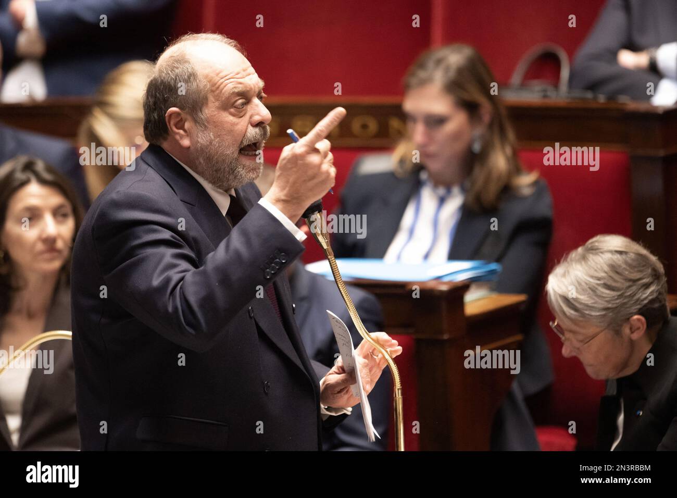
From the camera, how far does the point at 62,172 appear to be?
4.67 meters

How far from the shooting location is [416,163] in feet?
15.8

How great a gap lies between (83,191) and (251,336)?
2787mm

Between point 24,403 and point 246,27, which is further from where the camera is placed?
point 246,27

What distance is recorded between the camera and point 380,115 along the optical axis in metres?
5.16

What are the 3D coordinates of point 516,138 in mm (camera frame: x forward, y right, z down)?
(4859, 478, -297)

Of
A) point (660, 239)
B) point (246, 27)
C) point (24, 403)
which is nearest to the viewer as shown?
point (24, 403)

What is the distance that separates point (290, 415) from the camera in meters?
2.31

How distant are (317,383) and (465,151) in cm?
237

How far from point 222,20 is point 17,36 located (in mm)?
677

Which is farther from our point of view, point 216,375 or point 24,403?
point 24,403

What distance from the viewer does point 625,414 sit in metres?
2.94

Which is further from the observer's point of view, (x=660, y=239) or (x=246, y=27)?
(x=246, y=27)

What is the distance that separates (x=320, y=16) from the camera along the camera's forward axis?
5.86 meters

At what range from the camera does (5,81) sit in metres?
5.84

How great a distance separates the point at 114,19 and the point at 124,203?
375 centimetres

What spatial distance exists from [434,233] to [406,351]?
1.26 metres

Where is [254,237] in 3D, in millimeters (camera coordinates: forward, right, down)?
(2041, -94, -13)

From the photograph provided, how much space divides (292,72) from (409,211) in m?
1.31

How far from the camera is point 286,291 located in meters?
2.47

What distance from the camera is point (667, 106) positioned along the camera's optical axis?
4.22 meters

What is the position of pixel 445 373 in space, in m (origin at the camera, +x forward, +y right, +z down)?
(3.38, 0.20, 0.23)

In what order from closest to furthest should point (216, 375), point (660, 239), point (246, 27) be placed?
1. point (216, 375)
2. point (660, 239)
3. point (246, 27)
